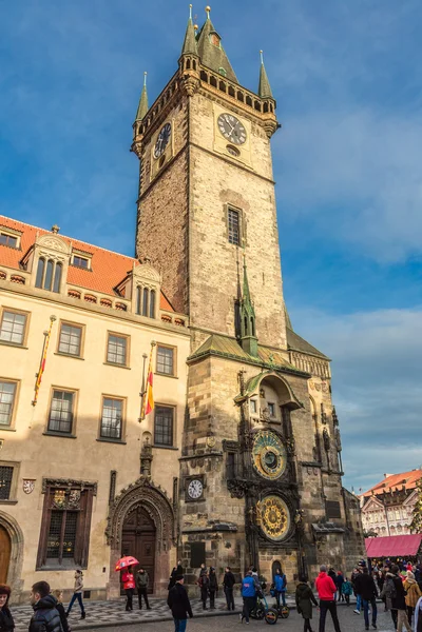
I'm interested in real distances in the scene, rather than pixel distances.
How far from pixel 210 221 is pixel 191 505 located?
15.3m

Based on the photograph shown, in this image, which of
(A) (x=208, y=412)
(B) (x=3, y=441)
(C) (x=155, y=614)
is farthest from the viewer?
(A) (x=208, y=412)

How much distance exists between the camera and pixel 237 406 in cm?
2331

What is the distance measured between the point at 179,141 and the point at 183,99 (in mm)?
3083

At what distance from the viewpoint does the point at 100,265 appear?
27.4 metres

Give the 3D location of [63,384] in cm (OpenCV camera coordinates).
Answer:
(-594, 279, 2073)

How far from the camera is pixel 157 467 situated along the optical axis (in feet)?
72.1

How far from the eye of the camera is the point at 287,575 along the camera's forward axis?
70.8ft

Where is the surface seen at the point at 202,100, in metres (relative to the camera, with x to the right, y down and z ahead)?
(-0.57, -13.65, 32.50)

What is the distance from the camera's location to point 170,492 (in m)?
21.9

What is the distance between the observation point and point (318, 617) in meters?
15.5

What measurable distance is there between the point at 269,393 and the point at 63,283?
10.9m

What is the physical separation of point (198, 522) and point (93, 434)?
558 cm

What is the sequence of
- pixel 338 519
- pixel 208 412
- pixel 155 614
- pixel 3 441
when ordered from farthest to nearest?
pixel 338 519 > pixel 208 412 > pixel 3 441 > pixel 155 614

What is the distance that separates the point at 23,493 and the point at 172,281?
45.4 ft

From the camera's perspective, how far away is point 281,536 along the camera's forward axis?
22.0 metres

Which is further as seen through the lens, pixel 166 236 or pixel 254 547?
pixel 166 236

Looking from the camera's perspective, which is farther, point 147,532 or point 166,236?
point 166,236

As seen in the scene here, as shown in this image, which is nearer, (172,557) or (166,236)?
(172,557)

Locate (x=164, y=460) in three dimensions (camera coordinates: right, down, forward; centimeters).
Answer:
(-203, 628, 2225)

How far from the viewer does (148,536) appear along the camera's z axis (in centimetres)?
2133

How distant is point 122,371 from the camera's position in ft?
74.2

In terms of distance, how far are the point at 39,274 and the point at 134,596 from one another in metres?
13.6
